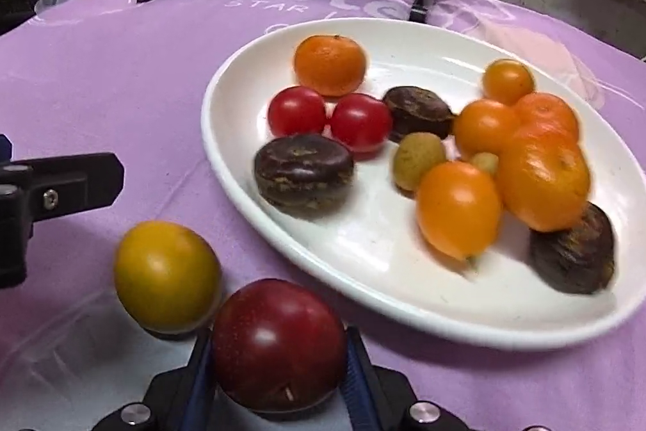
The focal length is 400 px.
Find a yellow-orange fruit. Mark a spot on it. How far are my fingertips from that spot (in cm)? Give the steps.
Where the fingertips would meet: at (285, 348), depth ≈ 12.9 cm
Yellow-orange fruit: at (167, 275), depth ≈ 12.0 cm
Ahead = object depth - fingertip depth = 12.0 - 12.9 = -0.9 cm
Right of the fingertips ≈ -3.7 cm
Down from the fingertips ≈ -2.5 cm
Total distance = √(ahead² + right² + down²) = √((-0.9)² + (-3.7)² + (-2.5)²) = 4.6 cm
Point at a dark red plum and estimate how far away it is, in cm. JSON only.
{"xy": [278, 344], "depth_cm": 9.7}
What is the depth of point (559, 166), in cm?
11.8
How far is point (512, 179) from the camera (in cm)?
12.9
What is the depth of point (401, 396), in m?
0.09
